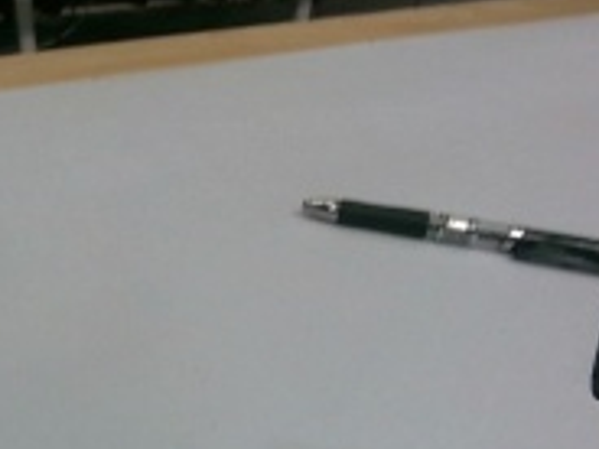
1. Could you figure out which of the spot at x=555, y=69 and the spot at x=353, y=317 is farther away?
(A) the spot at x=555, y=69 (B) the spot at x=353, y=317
A
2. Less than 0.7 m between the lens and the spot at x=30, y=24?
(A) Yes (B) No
B
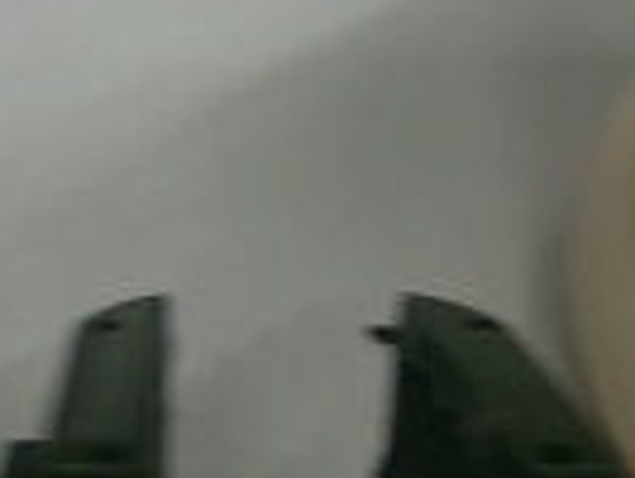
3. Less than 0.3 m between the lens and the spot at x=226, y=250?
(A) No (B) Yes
B
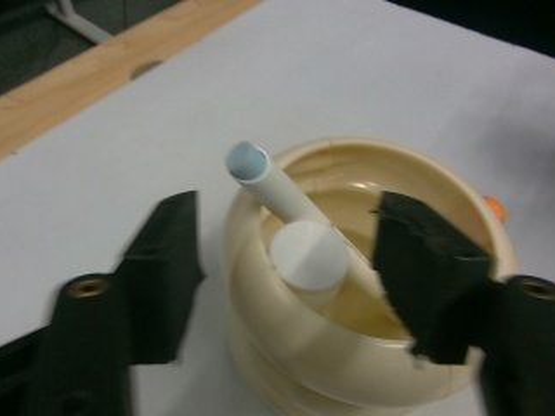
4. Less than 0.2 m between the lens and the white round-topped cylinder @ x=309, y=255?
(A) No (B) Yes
B
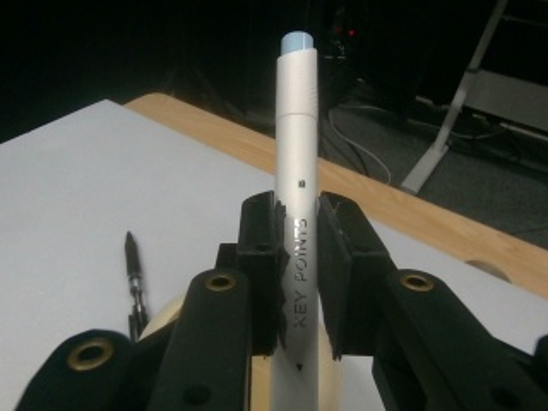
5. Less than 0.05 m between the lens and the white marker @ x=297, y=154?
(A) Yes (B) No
B
